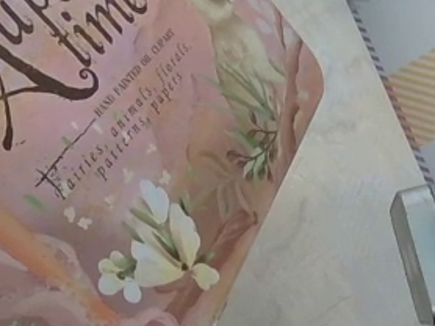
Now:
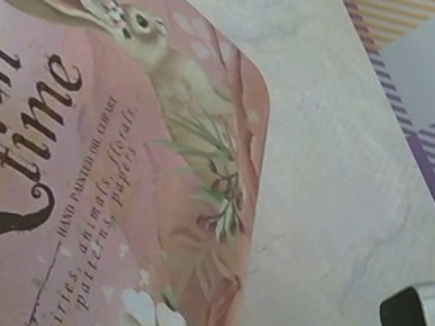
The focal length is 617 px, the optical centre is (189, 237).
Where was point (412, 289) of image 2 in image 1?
moved
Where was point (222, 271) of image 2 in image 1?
moved
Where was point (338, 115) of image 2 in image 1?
[388, 199]
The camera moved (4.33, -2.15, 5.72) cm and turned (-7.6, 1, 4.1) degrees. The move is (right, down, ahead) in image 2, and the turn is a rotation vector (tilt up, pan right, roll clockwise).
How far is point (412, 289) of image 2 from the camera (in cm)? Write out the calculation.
Same point in image 1: it moved, so can't triangulate
Depth by eye ~ 20.7 cm
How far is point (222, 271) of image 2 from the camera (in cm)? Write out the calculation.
Same point in image 1: it moved, so can't triangulate
Depth by eye ~ 17.5 cm
